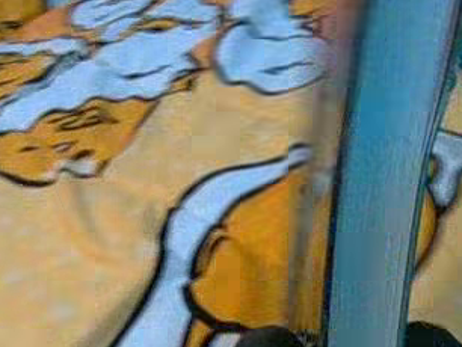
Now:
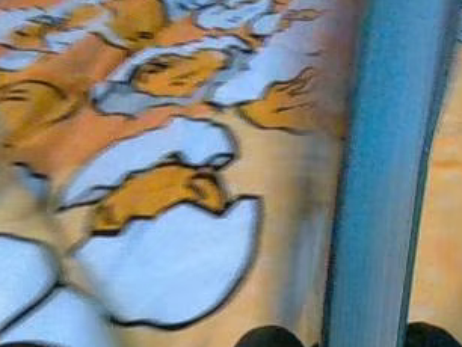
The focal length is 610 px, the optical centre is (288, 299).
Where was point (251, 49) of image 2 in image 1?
[83, 59]
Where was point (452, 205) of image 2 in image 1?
[72, 315]
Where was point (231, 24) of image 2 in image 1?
[93, 24]
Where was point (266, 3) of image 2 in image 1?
[143, 2]
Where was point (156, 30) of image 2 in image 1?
[25, 20]
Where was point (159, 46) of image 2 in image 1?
[14, 40]
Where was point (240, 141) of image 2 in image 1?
out of view
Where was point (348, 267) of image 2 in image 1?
moved
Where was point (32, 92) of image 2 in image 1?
out of view
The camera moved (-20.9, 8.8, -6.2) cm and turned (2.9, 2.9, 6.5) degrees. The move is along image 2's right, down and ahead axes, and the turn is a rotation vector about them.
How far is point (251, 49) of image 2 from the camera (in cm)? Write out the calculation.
Match in image 1: (83, 59)
Lens distortion: small
With the camera's turn undone = (83, 59) rotated by (-2.9, -2.9, -6.5) degrees = (28, 116)
Disparity in x = 28 - 251 = -223 px
Pixels from centre = 28 - 288 = -260 px
Depth = (focal length * move right - pixels from centre * move ahead) / disparity = (610 * (-20.9) - (-260) * (-6.2)) / (-223) = (-12749 - 1612) / (-223) = -14361 / (-223) = 64.4 cm
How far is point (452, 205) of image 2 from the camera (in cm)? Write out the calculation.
Match in image 1: (72, 315)
Lens distortion: small
With the camera's turn undone = (72, 315) rotated by (-2.9, -2.9, -6.5) degrees = (41, 373)
Disparity in x = 41 - 452 = -411 px
Pixels from centre = 41 - 288 = -247 px
Depth = (focal length * move right - pixels from centre * move ahead) / disparity = (610 * (-20.9) - (-247) * (-6.2)) / (-411) = (-12749 - 1531.4) / (-411) = -14280.4 / (-411) = 34.7 cm
